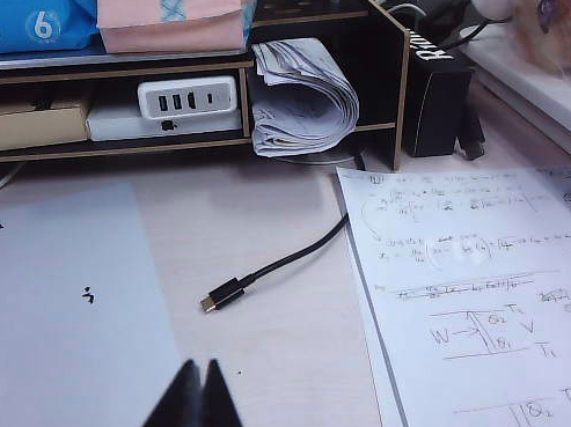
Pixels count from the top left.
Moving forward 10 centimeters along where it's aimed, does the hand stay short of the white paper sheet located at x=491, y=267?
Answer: Yes.
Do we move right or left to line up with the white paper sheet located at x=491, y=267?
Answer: right
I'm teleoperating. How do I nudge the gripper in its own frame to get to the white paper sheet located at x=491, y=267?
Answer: Right 15.7 centimeters, down 15.4 centimeters, forward 19.6 centimeters.
